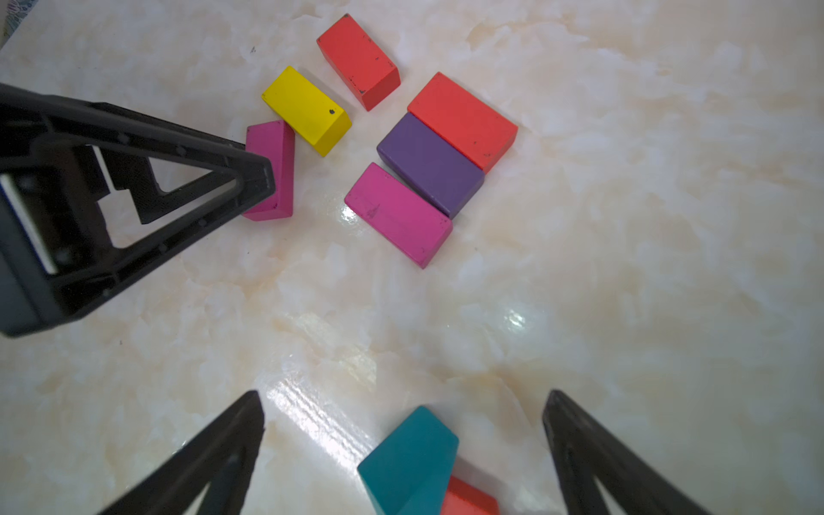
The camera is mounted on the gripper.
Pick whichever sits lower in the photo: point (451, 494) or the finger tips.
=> Point (451, 494) is lower in the photo.
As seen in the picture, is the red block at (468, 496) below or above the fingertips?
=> In the picture, the red block at (468, 496) is below the fingertips.
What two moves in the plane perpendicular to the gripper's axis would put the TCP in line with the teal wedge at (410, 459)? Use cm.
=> To center the teal wedge at (410, 459) on the tool axis, the gripper moves 0.3 cm right and 4.9 cm down.
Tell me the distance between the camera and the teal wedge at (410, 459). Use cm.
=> About 12.9 cm from the camera.
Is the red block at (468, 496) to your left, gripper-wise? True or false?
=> false
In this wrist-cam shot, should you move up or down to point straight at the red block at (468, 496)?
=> It has to go down to point at the red block at (468, 496).
